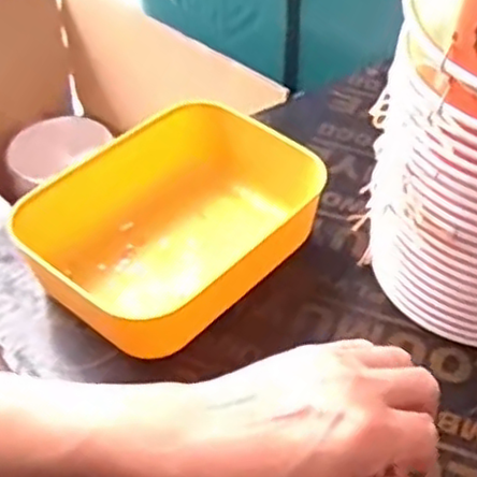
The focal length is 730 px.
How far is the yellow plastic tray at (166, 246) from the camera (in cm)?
50.9
